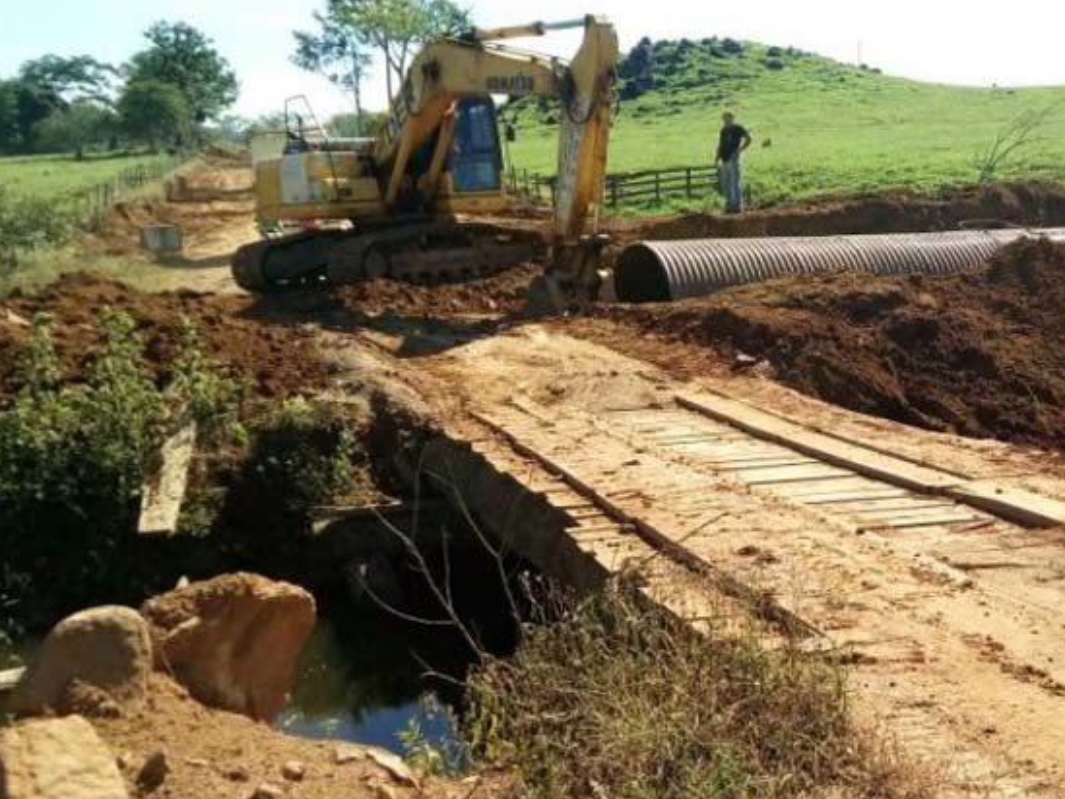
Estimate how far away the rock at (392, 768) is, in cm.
550.8
